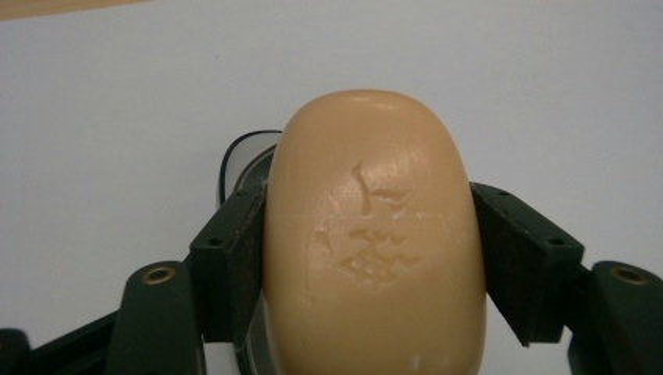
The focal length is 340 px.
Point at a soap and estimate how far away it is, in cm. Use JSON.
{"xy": [374, 286], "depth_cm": 7.4}
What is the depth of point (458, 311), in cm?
7.6
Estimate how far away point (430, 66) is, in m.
0.264
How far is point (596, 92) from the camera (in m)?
0.255
